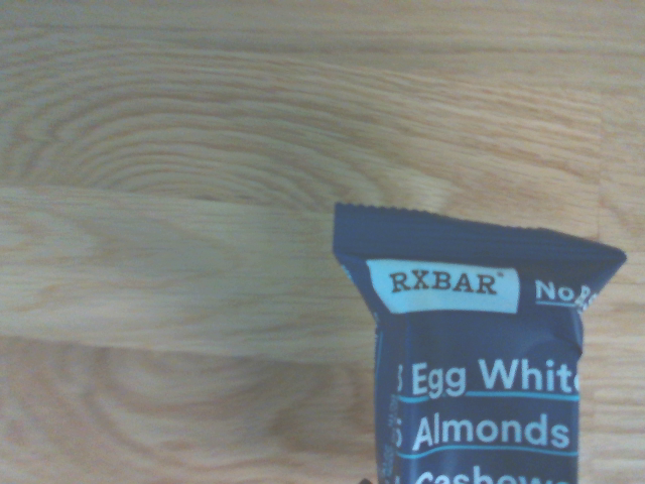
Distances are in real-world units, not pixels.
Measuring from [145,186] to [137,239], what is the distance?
0.019 meters

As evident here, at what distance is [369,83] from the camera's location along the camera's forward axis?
8.59 inches

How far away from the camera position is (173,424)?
20.6 centimetres

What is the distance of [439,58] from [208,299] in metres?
0.119

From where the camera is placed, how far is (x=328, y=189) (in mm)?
214

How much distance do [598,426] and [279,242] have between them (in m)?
0.129

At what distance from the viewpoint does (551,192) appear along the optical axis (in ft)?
0.715

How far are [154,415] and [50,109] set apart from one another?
0.111m

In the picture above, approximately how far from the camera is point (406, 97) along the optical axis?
0.218 m

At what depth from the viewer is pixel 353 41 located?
0.220 metres

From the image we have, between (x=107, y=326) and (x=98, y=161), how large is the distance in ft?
0.185

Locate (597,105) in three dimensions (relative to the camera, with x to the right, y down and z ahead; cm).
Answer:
(9.9, -5.0, 22.1)

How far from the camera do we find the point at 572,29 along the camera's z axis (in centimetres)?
22.4

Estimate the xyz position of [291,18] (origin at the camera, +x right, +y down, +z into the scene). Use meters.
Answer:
(-0.011, -0.081, 0.220)

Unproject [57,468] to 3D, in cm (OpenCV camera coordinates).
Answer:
(-8.7, 7.4, 20.3)

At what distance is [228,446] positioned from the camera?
0.207 m

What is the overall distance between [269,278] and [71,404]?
0.078 meters

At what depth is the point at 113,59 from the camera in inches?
8.49
